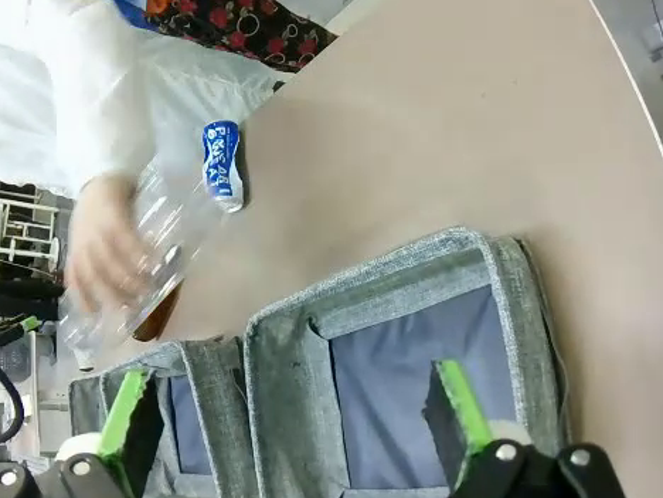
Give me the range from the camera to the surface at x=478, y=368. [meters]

0.403 m

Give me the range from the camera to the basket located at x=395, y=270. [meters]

0.401 m

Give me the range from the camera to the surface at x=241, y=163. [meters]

0.716 m

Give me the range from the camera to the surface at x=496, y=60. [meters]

0.424 m

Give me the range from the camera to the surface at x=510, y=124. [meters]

0.412 m

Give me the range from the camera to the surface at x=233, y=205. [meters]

0.681 m

